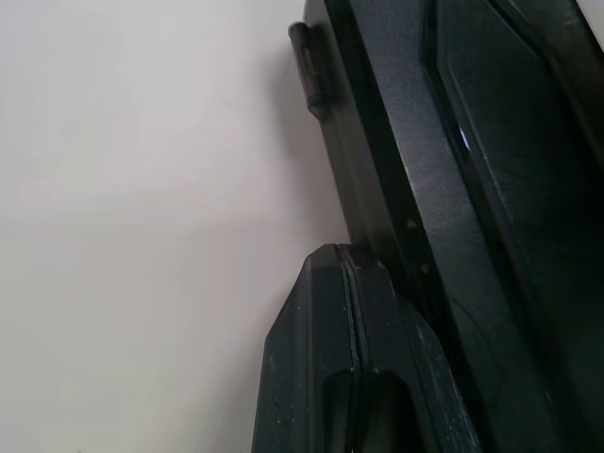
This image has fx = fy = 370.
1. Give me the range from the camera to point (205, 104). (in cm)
11.0cm
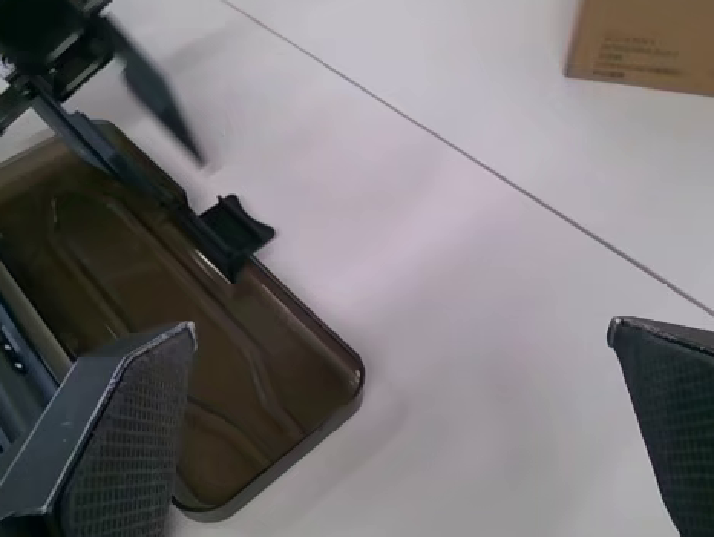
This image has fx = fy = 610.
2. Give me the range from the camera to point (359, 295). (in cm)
25.2cm
